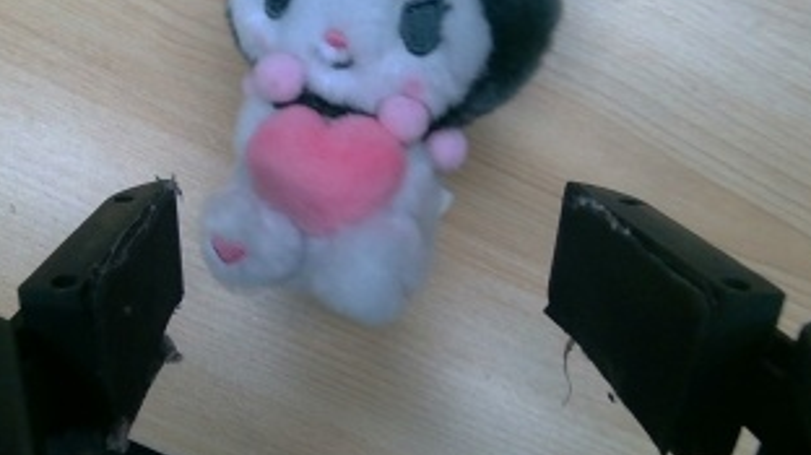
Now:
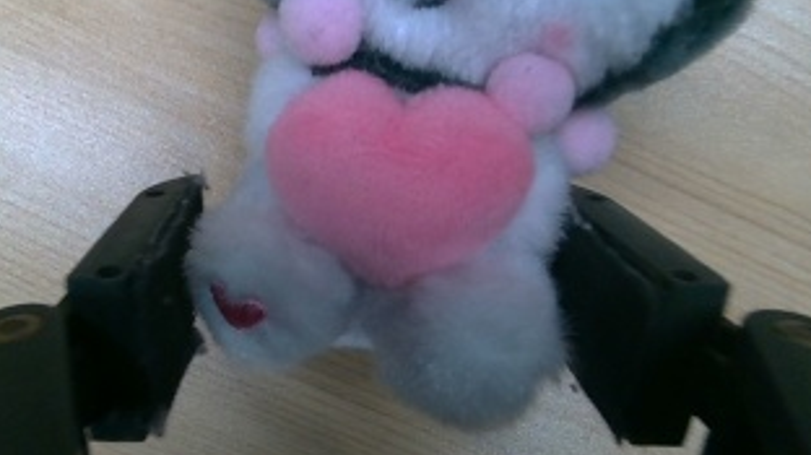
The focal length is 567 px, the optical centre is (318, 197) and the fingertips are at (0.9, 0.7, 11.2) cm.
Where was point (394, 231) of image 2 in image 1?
[319, 199]
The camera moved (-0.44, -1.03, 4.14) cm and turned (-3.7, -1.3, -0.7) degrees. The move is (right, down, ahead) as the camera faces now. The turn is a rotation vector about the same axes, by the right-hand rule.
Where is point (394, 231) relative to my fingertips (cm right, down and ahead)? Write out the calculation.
Same point in image 1: (319, 199)
Lens distortion: small
With the camera's turn undone = (319, 199) rotated by (3.7, 1.3, 0.7) degrees = (332, 162)
Parallax in y = 162 - 231 = -69 px
Pixels from centre = 162 - 197 = -35 px
Depth = (focal length * move down - pixels from centre * move ahead) / parallax = (567 * (-1.03) - (-35) * 4.14) / (-69) = (-584.01 - (-144.9)) / (-69) = -439.11 / (-69) = 6.4 cm
Right of the camera = (x - centre x) * depth / focal length = (394 - 318) * 6.4 / 567 = 0.9 cm
Down from the camera = (y - centre y) * depth / focal length = (231 - 197) * 6.4 / 567 = 0.4 cm
Offset = (right, down, depth) - fingertips = (0.9, 0.4, 6.4) - (0.9, 0.7, 11.2) = (0.0, -0.3, -4.8) cm
If I closed now, would that point be between the fingertips? maybe
